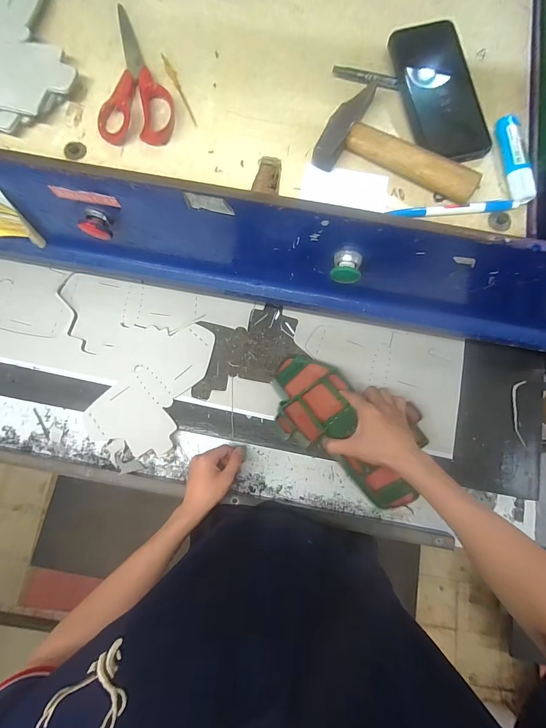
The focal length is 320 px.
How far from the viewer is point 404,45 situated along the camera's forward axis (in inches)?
14.24

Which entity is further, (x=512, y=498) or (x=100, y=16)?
(x=512, y=498)

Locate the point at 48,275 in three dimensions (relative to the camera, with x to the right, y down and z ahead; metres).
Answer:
(-0.462, -0.183, 0.659)

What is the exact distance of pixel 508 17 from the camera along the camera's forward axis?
39.4 cm

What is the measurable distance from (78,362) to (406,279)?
0.603m

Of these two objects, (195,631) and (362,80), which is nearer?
(195,631)

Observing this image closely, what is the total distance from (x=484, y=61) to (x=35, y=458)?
0.904m

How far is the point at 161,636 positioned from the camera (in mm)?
226

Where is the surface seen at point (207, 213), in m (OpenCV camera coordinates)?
(-0.075, -0.174, 0.371)

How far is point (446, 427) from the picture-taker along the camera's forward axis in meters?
0.622

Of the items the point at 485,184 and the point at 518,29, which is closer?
the point at 485,184

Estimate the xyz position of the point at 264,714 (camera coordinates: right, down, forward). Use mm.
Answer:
(-5, 197, 180)

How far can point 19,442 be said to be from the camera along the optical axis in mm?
626

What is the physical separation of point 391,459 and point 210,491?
0.952 ft

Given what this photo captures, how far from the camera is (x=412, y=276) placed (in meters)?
0.432

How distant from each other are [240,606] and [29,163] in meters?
0.483

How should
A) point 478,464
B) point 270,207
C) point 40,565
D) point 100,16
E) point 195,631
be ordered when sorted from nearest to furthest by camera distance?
point 195,631 → point 270,207 → point 100,16 → point 478,464 → point 40,565

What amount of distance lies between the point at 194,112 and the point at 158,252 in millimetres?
190

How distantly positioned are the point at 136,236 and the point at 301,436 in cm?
39.4

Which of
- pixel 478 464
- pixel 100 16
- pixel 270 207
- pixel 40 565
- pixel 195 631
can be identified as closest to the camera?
pixel 195 631

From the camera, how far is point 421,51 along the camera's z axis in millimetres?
360

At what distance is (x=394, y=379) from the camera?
630 mm

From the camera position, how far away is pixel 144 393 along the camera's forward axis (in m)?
0.619
